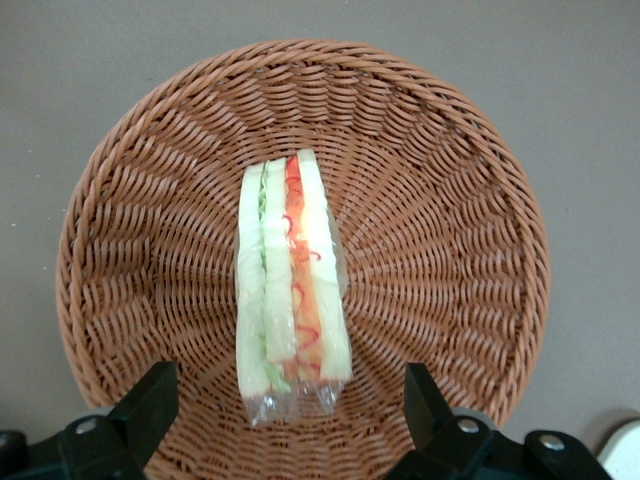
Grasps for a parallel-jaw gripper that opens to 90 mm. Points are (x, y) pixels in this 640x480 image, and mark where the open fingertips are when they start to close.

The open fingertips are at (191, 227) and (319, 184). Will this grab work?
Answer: No

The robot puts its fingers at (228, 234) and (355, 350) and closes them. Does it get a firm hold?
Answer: No

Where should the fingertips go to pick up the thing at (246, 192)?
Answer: [[206, 305], [378, 280]]

